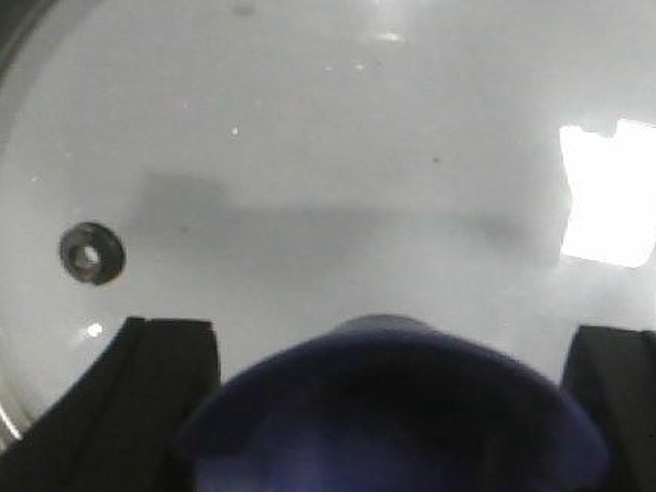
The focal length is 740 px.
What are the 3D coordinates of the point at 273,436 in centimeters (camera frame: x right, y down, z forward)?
(-0.7, 2.4, 9.7)

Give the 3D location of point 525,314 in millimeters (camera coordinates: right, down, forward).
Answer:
(41, 14, 151)

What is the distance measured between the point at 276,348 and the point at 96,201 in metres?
0.05

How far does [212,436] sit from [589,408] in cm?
4.8

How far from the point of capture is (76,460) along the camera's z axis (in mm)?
82

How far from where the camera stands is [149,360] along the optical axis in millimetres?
98

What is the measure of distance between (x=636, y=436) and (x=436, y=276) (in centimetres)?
6.6

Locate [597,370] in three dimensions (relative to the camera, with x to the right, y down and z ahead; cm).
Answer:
(3.6, 1.7, 9.8)

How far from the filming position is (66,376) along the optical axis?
0.534 feet

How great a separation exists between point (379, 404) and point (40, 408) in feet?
0.31

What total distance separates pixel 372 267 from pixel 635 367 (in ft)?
0.20

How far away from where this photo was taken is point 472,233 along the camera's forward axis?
0.474 feet

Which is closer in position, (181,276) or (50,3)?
(50,3)

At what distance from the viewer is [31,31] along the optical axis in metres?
0.13

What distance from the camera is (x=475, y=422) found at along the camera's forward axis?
3.76 inches

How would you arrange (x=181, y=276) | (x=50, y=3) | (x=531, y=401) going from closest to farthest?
1. (x=531, y=401)
2. (x=50, y=3)
3. (x=181, y=276)

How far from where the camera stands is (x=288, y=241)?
148 millimetres

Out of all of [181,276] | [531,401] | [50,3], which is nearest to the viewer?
[531,401]

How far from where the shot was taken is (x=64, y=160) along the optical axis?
0.14 meters

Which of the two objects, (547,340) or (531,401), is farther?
(547,340)

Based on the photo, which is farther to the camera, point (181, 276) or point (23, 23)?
point (181, 276)

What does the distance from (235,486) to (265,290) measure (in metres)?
0.06

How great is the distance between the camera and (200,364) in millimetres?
98
